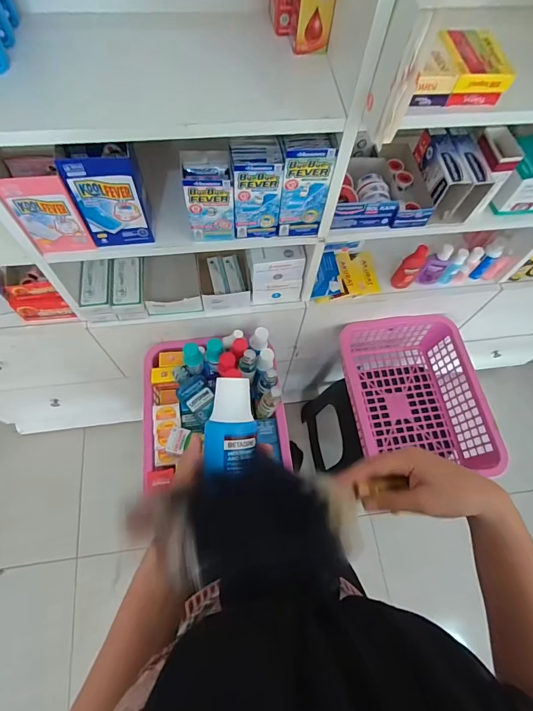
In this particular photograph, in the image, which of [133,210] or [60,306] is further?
[60,306]

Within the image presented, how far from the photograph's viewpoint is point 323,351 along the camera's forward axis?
1.088 m

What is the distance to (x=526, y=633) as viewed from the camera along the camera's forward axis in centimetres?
33.4

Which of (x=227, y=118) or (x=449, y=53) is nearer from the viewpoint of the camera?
(x=449, y=53)

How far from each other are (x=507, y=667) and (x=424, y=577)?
160 mm

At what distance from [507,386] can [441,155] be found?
4.321 ft

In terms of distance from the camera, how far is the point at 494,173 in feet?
2.134

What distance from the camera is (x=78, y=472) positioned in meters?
1.326

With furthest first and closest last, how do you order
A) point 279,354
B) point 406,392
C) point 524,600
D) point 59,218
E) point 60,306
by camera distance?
point 279,354 > point 406,392 > point 60,306 > point 59,218 > point 524,600

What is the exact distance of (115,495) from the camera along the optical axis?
1.352 metres

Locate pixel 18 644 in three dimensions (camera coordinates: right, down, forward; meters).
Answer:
(-0.754, 0.880, 1.149)

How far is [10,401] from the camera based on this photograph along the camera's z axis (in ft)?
3.958

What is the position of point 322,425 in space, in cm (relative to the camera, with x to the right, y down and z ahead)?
(19.0, 23.6, 127.2)

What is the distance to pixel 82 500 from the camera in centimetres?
130.0

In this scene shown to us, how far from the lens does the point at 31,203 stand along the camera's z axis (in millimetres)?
548

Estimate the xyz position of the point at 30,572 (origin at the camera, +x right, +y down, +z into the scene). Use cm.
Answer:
(-76.3, 70.1, 121.9)

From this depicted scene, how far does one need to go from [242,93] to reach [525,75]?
20.97 inches

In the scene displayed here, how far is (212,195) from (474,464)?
871 millimetres

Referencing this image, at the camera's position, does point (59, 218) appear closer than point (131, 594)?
No

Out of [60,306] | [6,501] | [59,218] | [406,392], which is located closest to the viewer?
[59,218]

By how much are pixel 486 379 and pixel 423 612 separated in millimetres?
1404

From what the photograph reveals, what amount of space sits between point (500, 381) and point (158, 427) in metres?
1.495

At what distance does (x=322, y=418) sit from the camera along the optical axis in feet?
4.160
